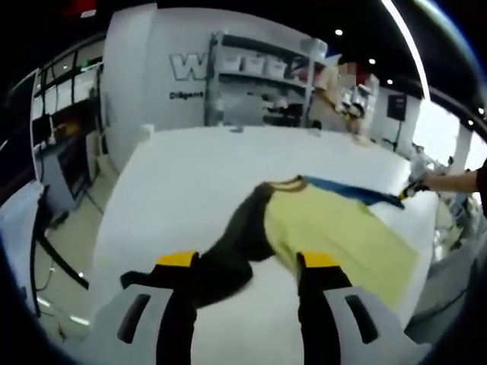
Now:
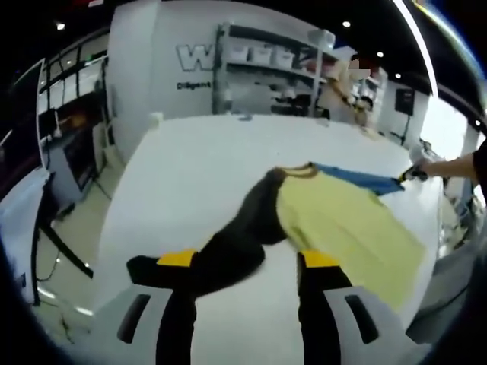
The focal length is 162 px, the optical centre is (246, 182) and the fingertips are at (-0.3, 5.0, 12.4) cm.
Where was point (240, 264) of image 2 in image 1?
[229, 280]
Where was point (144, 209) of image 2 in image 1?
[136, 222]
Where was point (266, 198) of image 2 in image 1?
[254, 213]
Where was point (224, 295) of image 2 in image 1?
[216, 309]
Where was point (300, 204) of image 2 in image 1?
[288, 219]
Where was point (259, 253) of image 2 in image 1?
[246, 271]
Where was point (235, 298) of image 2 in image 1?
[227, 312]
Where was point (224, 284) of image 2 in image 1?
[214, 299]
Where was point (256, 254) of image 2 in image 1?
[243, 272]
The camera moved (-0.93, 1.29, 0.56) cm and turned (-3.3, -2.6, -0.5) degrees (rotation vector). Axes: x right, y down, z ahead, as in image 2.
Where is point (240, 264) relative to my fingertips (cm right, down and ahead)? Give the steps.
In image 1: (229, 280)
Lens distortion: too large to triangulate
Depth by eye ~ 19.5 cm
Right of the camera ~ -0.8 cm
Down from the camera ~ 10.8 cm
Offset = (right, down, depth) - fingertips = (-0.8, 10.8, 19.5) - (-0.3, 5.0, 12.4) = (-0.5, 5.8, 7.1) cm
Between the fingers? no
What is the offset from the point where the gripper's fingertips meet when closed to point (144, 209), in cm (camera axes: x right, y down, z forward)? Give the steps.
In image 1: (136, 222)
Lens distortion: too large to triangulate
Depth by eye ~ 27.5 cm
Right of the camera ~ -20.6 cm
Down from the camera ~ 5.4 cm
Offset = (right, down, depth) - fingertips = (-20.6, 5.4, 27.5) - (-0.3, 5.0, 12.4) = (-20.3, 0.4, 15.1) cm
Between the fingers? no
